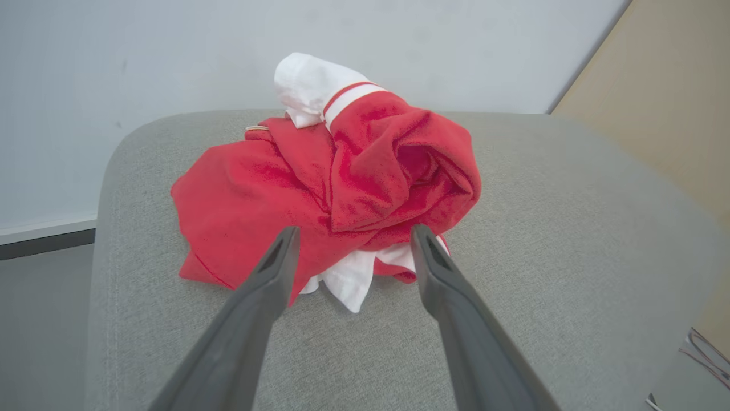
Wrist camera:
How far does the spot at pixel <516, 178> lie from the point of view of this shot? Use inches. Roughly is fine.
16 inches

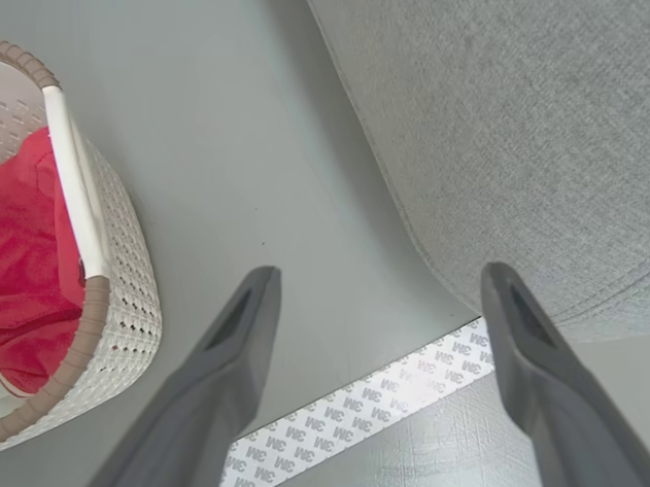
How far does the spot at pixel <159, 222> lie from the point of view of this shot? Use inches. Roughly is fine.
18 inches

